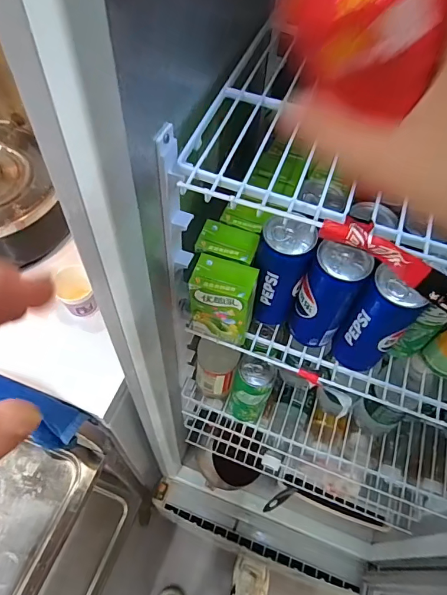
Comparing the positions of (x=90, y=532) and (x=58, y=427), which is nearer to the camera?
(x=58, y=427)

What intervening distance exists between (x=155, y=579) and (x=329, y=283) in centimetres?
120.2

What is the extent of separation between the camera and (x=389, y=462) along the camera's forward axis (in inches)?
26.33

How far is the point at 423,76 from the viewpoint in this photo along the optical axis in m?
0.158

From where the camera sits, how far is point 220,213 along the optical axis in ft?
1.553

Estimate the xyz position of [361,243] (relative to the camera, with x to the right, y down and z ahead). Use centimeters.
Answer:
(9.5, -3.7, 28.6)

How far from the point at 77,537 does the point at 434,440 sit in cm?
95.2

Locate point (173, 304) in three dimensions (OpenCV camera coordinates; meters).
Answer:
(-0.060, 0.009, 0.496)

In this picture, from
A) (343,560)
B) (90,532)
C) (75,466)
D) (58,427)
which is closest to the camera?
(58,427)

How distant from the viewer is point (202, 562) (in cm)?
124.1

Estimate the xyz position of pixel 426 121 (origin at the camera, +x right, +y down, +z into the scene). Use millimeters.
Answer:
(79, -69, 164)

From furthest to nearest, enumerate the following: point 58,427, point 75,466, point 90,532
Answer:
point 90,532, point 75,466, point 58,427

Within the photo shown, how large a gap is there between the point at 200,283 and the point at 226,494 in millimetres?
792

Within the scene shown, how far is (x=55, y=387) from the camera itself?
0.882m

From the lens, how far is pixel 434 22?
0.147m

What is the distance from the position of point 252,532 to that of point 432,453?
0.541 m

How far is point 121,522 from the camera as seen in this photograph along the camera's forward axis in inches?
44.71

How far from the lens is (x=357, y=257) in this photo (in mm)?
399

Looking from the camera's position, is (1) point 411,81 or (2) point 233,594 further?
(2) point 233,594

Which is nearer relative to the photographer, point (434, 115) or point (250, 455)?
point (434, 115)

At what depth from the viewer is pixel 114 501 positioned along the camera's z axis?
1.160 metres

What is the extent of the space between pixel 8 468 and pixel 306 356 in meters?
0.576

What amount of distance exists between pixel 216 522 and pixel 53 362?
56.5 centimetres
